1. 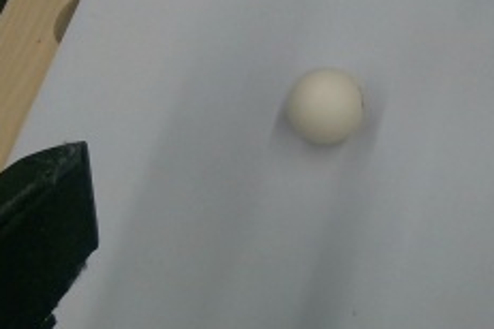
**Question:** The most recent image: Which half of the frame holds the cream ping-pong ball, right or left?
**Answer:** right

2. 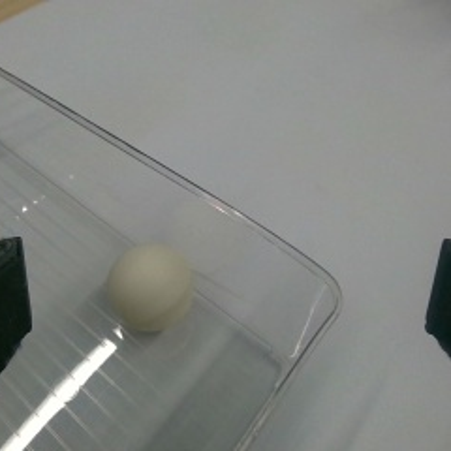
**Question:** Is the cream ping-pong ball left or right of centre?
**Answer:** left

